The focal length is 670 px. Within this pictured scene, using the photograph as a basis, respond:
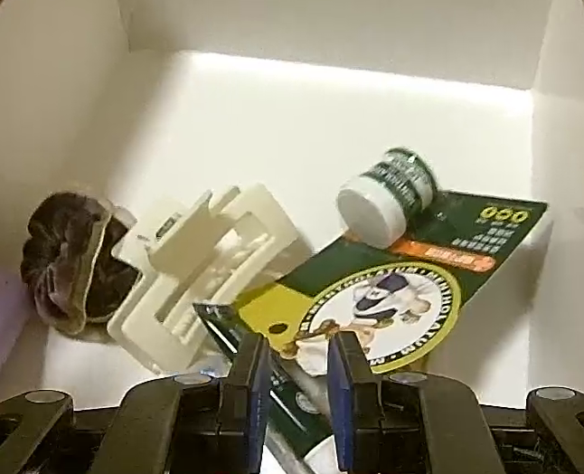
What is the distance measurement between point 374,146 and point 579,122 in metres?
0.12

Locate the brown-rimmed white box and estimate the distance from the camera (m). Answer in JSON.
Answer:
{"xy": [583, 31], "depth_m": 0.236}

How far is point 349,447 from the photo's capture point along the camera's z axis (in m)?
0.10

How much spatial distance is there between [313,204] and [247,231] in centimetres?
5.1

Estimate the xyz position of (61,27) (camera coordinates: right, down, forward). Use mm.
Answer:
(-113, -101, 307)

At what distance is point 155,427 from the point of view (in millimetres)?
83

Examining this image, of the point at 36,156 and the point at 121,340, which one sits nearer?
the point at 121,340

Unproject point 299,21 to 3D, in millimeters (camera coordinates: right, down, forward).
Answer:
(4, -114, 347)

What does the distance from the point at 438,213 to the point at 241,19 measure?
0.16m

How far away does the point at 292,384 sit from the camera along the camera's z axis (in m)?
0.23

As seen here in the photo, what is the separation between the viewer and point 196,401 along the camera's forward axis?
3.87 inches

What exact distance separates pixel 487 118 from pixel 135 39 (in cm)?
20.7

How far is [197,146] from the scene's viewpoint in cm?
34.3

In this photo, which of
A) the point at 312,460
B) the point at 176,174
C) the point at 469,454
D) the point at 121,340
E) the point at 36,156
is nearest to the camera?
the point at 469,454

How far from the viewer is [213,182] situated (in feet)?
1.08

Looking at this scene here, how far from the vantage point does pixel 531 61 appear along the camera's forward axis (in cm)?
33.3

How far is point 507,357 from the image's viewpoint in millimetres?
264

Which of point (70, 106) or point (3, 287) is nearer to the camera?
point (3, 287)
